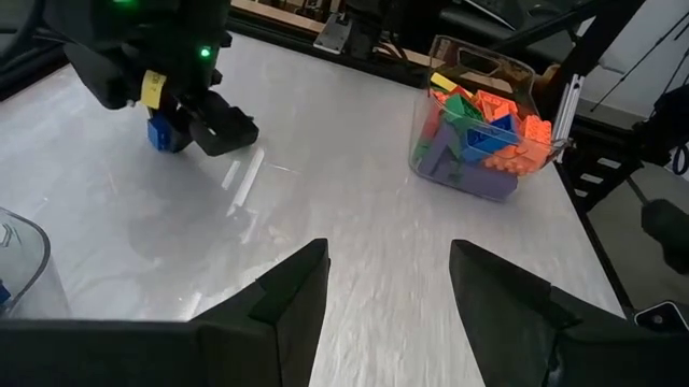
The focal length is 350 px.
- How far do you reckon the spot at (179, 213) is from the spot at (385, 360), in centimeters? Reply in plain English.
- As the crow flies, the spot at (179, 213) to the spot at (385, 360) is 23.4 cm.
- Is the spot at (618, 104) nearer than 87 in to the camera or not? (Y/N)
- N.
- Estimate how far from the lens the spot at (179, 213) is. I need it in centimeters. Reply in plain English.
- The distance from the camera to the spot at (179, 213) is 33.6 cm.
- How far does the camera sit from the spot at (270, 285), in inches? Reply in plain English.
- Relative to the camera, the spot at (270, 285) sits at a depth of 2.9 in.
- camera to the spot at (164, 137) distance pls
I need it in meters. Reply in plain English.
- The spot at (164, 137) sits 0.363 m from the camera.
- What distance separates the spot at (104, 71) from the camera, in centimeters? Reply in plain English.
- The spot at (104, 71) has a depth from the camera of 26.9 cm.
